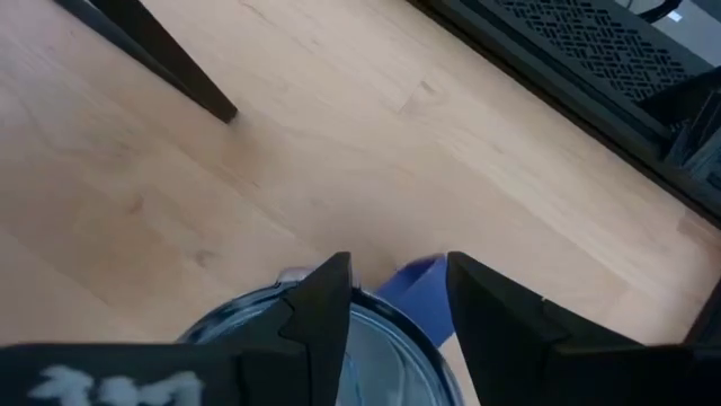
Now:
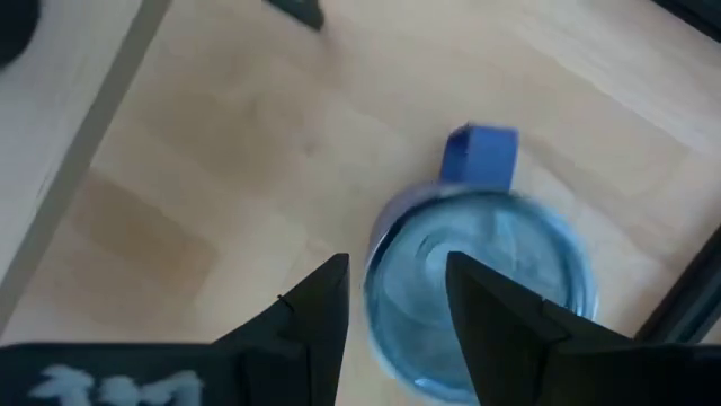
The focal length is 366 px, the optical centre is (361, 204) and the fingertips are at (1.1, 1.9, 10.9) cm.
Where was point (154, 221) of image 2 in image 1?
out of view
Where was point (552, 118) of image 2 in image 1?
[479, 236]
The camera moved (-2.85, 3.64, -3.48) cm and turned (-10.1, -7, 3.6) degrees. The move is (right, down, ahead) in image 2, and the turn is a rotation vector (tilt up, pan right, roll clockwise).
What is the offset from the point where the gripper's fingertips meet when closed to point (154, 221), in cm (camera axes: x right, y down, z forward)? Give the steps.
Match in image 1: out of view, so can't triangulate
Depth by eye ~ 27.1 cm
Right of the camera ~ -15.5 cm
Down from the camera ~ 1.3 cm
From the fingertips = (right, down, depth) - fingertips = (-15.5, 1.3, 27.1) - (1.1, 1.9, 10.9) = (-16.6, -0.6, 16.2) cm
Is that point where the fingertips would close? no
